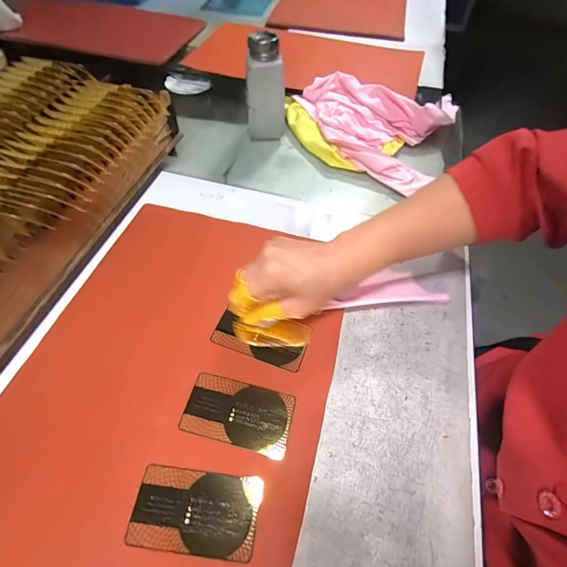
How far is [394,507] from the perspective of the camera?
0.819ft

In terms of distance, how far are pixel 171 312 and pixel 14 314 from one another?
0.476 ft

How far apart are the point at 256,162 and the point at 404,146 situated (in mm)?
228

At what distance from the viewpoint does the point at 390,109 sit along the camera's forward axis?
20.48 inches

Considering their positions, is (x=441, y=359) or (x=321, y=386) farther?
(x=441, y=359)

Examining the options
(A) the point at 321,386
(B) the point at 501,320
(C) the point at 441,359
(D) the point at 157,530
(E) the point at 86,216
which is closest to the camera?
(D) the point at 157,530

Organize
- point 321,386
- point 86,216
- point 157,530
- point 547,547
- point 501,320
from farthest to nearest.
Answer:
point 501,320
point 86,216
point 321,386
point 157,530
point 547,547

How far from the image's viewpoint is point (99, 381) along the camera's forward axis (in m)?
0.344

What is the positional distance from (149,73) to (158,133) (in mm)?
268

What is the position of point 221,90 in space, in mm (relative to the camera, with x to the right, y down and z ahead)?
(-109, -337, 596)

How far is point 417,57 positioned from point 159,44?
19.22 inches

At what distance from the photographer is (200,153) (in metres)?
0.496

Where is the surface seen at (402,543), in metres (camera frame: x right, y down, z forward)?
(0.083, 0.182, 0.238)

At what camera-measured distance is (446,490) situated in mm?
257

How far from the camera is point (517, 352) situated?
383 millimetres

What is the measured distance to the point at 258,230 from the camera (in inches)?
15.79

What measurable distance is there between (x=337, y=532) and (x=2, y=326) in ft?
1.023

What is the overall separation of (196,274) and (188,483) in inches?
8.86

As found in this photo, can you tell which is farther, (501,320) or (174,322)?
(501,320)

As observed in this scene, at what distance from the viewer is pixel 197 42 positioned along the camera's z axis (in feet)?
2.196

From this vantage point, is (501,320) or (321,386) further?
(501,320)

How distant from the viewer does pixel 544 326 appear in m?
1.263

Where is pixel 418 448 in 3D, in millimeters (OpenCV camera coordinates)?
(109, 133, 275)
